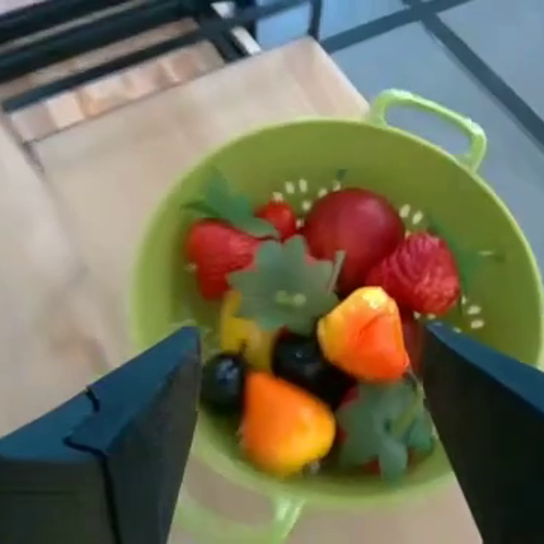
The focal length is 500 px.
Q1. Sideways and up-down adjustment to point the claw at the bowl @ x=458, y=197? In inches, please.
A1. 2.6 to the right, then 0.5 up

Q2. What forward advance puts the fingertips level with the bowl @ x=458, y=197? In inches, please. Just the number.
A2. 4.2

